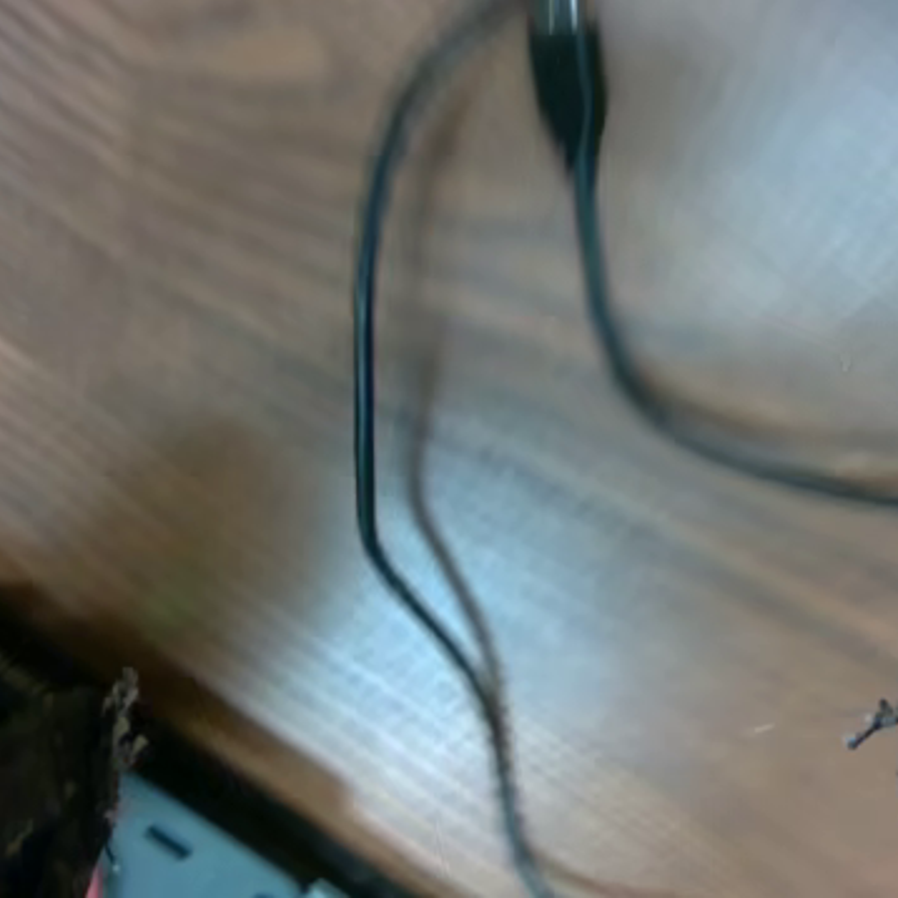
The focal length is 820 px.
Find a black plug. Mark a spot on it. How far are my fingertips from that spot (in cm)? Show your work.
Where the fingertips would meet: at (509, 736), depth ≈ 9.5 cm
Black plug: at (568, 46), depth ≈ 19.8 cm
Forward = object depth - fingertip depth = 19.8 - 9.5 = 10.3 cm
Right of the fingertips ≈ 1.3 cm
Down from the fingertips ≈ -13.2 cm
Straight-line distance = sqrt(forward^2 + right^2 + down^2) = sqrt(10.3^2 + 1.3^2 + (-13.2)^2) = 16.8 cm
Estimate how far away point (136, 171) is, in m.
0.22
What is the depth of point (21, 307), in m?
0.24
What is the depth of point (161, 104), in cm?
21.5
